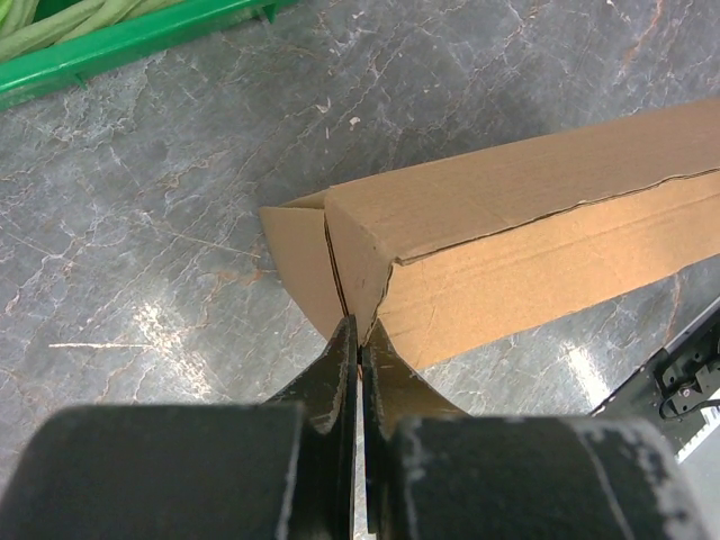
1. Identify the one closer to the camera: pixel column 164, row 52 or pixel column 304, row 395.
pixel column 304, row 395
2. Tell me how far into the scene pixel column 269, row 246 sits, measured from the camera. I need it in centimeters.
30.7
3. Assess if pixel column 644, row 50 is at a larger distance from the camera than pixel column 424, row 105.
yes
4. How far is pixel column 326, row 198 from me, looking through this camera? I need it in centimeters.
14.0
5. Given 70 centimetres, is pixel column 313, row 35 nearer the camera than that?
yes
6. Not the pixel distance, the real one: how far is pixel column 313, row 35 from pixel column 269, row 246? I need it in centimeters.
15.5
